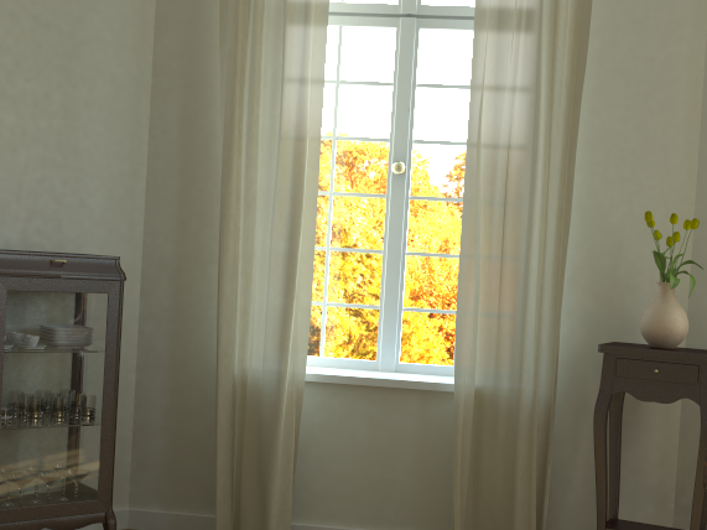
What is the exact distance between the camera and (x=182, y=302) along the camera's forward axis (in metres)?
5.52

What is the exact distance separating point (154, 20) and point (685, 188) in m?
2.73

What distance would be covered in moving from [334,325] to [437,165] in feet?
3.24

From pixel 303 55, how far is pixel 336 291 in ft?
4.14

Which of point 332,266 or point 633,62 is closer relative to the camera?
point 633,62

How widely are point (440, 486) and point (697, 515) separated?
1241mm

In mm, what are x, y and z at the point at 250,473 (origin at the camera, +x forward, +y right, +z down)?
(5299, -499, 1013)

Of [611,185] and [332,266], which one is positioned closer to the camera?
[611,185]

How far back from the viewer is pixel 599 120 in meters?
5.29

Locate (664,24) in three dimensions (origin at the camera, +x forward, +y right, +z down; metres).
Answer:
(5.26, 1.47, -1.14)

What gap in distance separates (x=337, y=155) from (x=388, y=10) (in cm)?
79

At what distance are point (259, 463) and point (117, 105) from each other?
1.89 meters

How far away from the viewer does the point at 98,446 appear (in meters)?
4.84

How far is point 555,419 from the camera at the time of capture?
17.4 ft

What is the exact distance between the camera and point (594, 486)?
17.3 feet

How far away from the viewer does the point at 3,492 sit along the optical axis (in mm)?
4570

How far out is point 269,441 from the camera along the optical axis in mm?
5188

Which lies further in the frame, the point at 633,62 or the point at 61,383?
the point at 633,62

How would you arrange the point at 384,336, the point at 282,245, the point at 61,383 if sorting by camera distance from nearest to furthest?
the point at 61,383
the point at 282,245
the point at 384,336

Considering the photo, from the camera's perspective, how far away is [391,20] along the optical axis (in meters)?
5.70

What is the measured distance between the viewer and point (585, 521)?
5.29 metres

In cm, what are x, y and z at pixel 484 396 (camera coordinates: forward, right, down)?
(526, 63, 63)

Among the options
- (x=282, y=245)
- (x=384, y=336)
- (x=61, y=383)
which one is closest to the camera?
(x=61, y=383)
